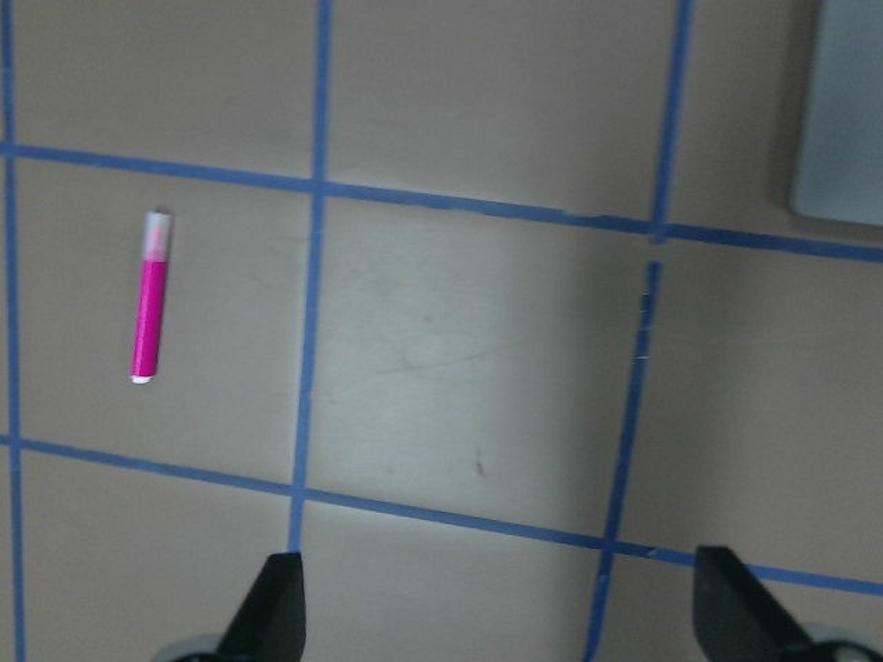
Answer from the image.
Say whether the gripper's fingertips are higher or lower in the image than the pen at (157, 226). lower
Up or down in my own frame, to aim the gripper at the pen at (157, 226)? up
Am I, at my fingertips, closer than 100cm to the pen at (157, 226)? yes
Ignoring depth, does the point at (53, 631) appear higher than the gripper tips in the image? no
